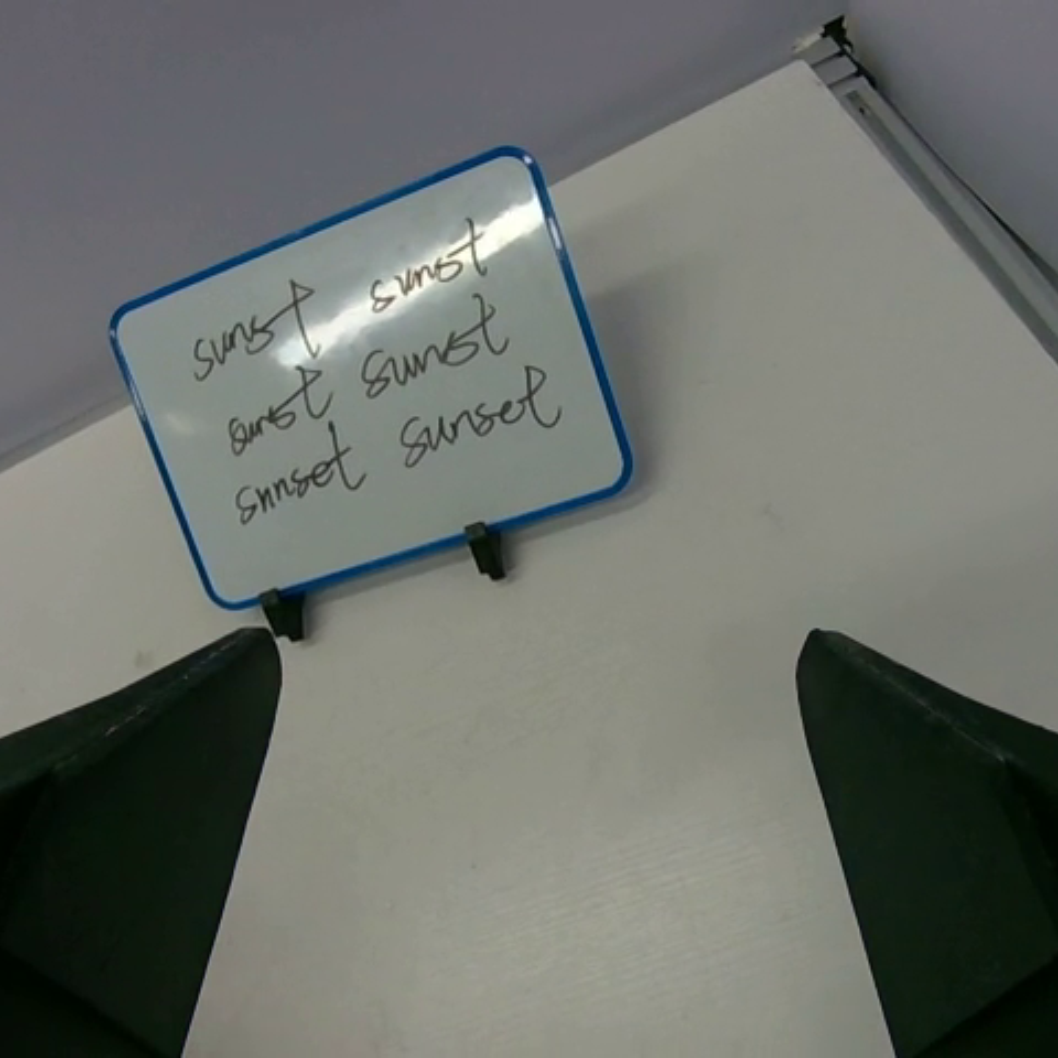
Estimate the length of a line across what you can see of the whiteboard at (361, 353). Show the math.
True size ~ 20.7 cm
Endpoints: (314, 227), (435, 547)
Size in the image = sqrt((435 - 314)**2 + (547 - 227)**2) = 342 px
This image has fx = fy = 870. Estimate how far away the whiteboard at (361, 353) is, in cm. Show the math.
Distance = focal length * true size / size in the image = 870 * 20.7 / 342 = 52.7 cm
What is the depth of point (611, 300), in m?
0.61
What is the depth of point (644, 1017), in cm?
40.6
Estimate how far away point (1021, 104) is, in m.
0.50
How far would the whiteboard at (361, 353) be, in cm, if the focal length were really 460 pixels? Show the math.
Distance = focal length * true size / size in the image = 460 * 20.7 / 342 = 27.8 cm
